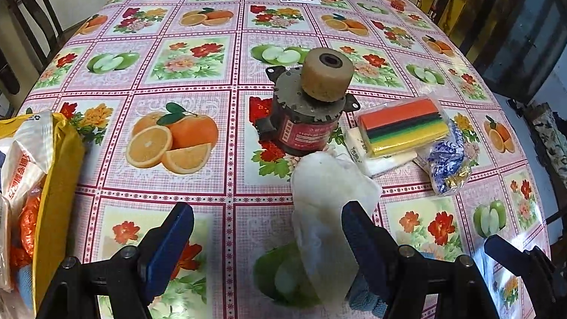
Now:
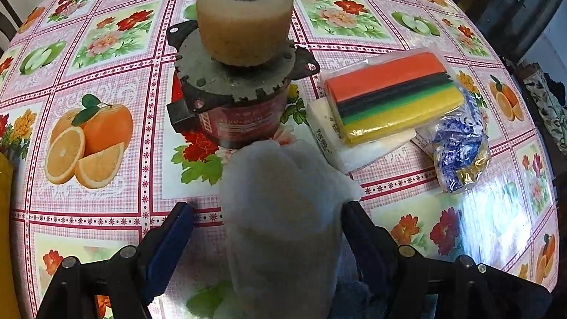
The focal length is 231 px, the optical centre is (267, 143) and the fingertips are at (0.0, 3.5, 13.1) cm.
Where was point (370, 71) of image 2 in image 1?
[388, 111]
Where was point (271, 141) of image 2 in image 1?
[325, 152]
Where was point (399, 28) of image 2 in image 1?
[411, 78]
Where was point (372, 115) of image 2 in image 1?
[388, 138]
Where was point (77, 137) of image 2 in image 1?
[164, 133]
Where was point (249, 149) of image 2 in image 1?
[313, 156]
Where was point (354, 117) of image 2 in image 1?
[377, 139]
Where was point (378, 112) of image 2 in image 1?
[392, 136]
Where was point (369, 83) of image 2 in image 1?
[387, 118]
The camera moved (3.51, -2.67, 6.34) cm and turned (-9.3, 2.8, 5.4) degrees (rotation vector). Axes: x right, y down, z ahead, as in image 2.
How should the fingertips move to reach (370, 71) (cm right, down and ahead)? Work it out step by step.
Match in image 1: (388, 111)
Lens distortion: too large to triangulate
Depth ≈ 12.2 cm
Right of the camera ≈ 6.1 cm
Down from the camera ≈ -4.2 cm
From the fingertips = (right, down, depth) - fingertips = (6.1, -4.2, 12.2) - (0.0, 3.5, 13.1) = (6.1, -7.7, -0.9) cm
Between the fingers? no
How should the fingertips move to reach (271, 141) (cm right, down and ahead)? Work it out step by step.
Match in image 1: (325, 152)
Lens distortion: small
Without the rotation = (325, 152) rotated by (9.3, -2.8, -5.4) degrees = (312, 110)
Parallax in x = 312 - 271 = 41 px
Pixels from centre = 312 - 267 = 45 px
Depth = (focal length * move right - pixels from centre * move ahead) / parallax = (231 * 3.51 - 45 * 6.34) / 41 = (810.81 - 285.3) / 41 = 525.51 / 41 = 12.8 cm
Right of the camera = (x - centre x) * depth / focal length = (271 - 267) * 12.8 / 231 = 0.2 cm
Down from the camera = (y - centre y) * depth / focal length = (141 - 143) * 12.8 / 231 = -0.1 cm
From the fingertips = (right, down, depth) - fingertips = (0.2, -0.1, 12.8) - (0.0, 3.5, 13.1) = (0.2, -3.6, -0.3) cm
Between the fingers? no
